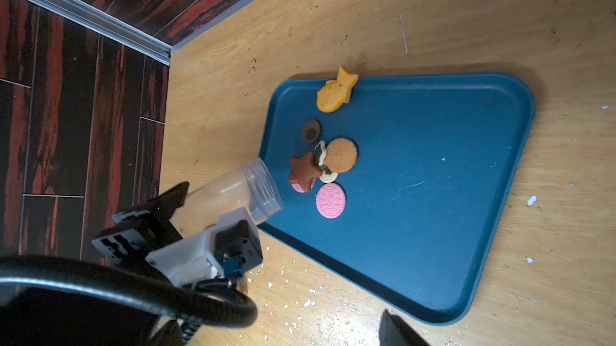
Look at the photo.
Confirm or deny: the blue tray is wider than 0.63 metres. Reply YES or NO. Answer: NO
